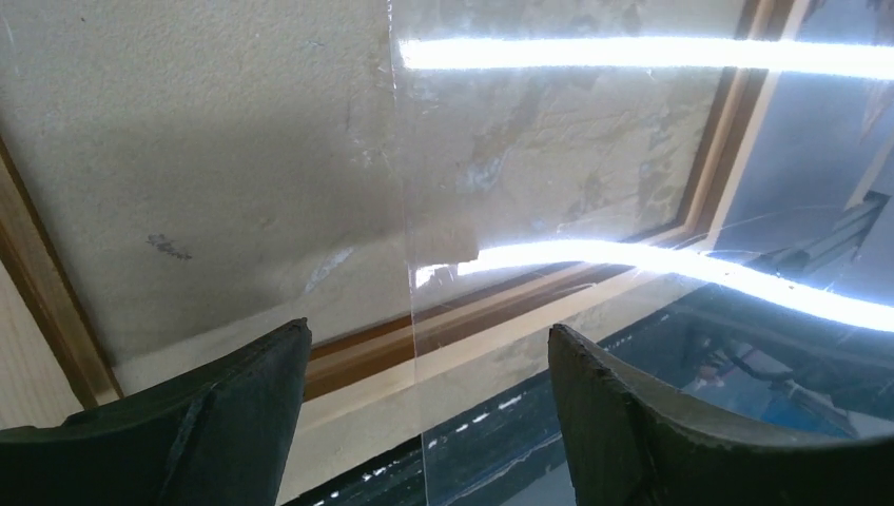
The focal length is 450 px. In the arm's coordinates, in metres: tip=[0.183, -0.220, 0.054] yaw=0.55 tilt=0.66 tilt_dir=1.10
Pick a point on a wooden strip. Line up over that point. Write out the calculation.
Wooden strip: pixel (28, 257)
Where the gripper would land: (376, 277)
Offset right in the image ≈ -0.092 m
Offset up in the image ≈ 0.039 m
Image right, in the arm's axes = (cos(yaw), sin(yaw)) = (cos(0.55), sin(0.55)) = (0.853, 0.523)
Image up, in the arm's axes = (-sin(yaw), cos(yaw)) = (-0.523, 0.853)
Move = offset right × image right + offset up × image up = -0.092 × (0.853, 0.523) + 0.039 × (-0.523, 0.853) = (-0.099, -0.015) m
Target = tip + move = (0.183, -0.220) + (-0.099, -0.015) = (0.084, -0.235) m
Distance to move = √((-0.099)² + (-0.015)²) = 0.100 m
Lined up before the move (within 0.02 m)? 0.100 ≥ 0.02, so no
